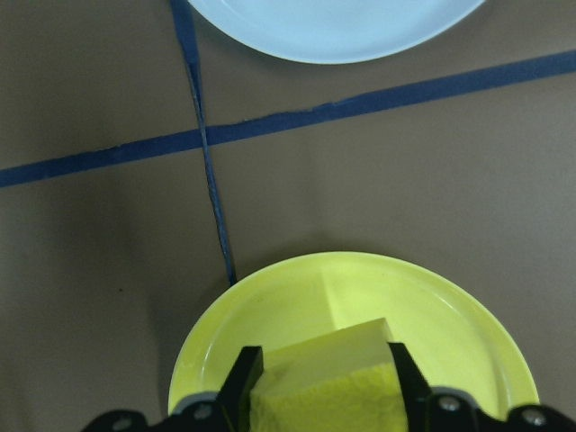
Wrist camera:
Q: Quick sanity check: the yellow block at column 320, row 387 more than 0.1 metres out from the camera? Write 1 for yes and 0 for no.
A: 1
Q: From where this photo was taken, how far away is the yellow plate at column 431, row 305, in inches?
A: The camera is 8.3 inches from the yellow plate at column 431, row 305.
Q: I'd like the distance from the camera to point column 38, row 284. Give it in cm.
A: Depth: 24.9 centimetres.
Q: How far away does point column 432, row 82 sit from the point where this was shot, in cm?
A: Roughly 20.6 centimetres from the viewpoint.
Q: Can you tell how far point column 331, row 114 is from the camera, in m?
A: About 0.214 metres.
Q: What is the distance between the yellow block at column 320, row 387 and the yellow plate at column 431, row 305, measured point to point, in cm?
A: Straight line: 10.3 centimetres.
